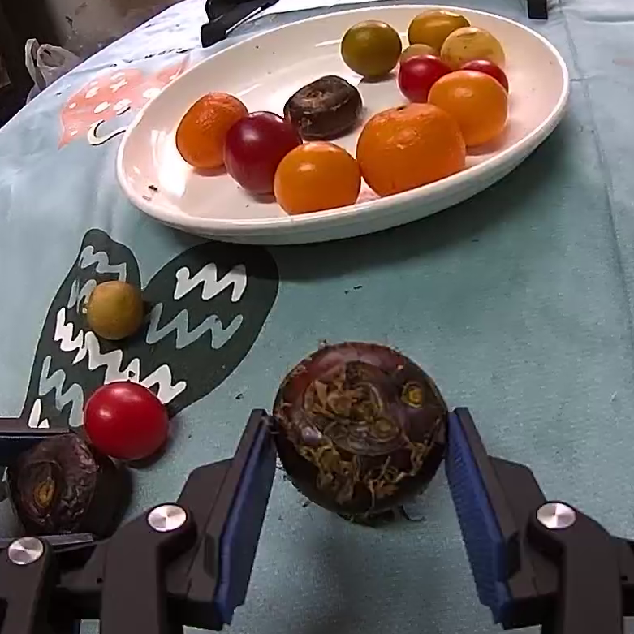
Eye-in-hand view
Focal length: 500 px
[request] Which of the dark brown round fruit near (359, 416) or the red tomato near (124, 420) would come nearer the other if slid rightward in the camera's view?
[A] the dark brown round fruit
[B] the red tomato
[reply] [B] the red tomato
[request] If the aim is to nudge the orange near (412, 145) so it ends up further from the red tomato near (124, 420), should the gripper contact the orange near (412, 145) on its right or left side from the camera's perspective?
[A] right
[B] left
[reply] [B] left
[request] Assuming the dark brown round fruit near (359, 416) and the orange near (412, 145) were identical in real size, which would cover more pixels, the dark brown round fruit near (359, 416) or the orange near (412, 145)?
[A] the dark brown round fruit
[B] the orange
[reply] [A] the dark brown round fruit
[request] First claim: the orange near (412, 145) is not nearer the camera than the dark brown round fruit near (359, 416). Second claim: the dark brown round fruit near (359, 416) is not nearer the camera than the orange near (412, 145). Which is mistaken, the second claim or the first claim?
[A] the first claim
[B] the second claim
[reply] [B] the second claim
[request] If you index the photo as a matrix with rows counted from the top, does the red tomato near (124, 420) sit in an earlier row than the orange near (412, 145)?
[A] no
[B] yes
[reply] [A] no
